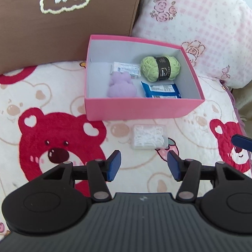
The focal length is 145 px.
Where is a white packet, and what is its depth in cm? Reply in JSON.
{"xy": [125, 68], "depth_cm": 41.0}
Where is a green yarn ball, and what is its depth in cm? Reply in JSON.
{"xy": [161, 68], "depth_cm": 39.9}
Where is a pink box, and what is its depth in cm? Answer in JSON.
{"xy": [133, 110], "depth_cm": 32.8}
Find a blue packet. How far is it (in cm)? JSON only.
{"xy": [161, 90], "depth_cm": 41.8}
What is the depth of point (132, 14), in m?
0.32
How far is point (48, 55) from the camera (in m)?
0.33
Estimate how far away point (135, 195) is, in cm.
6.1
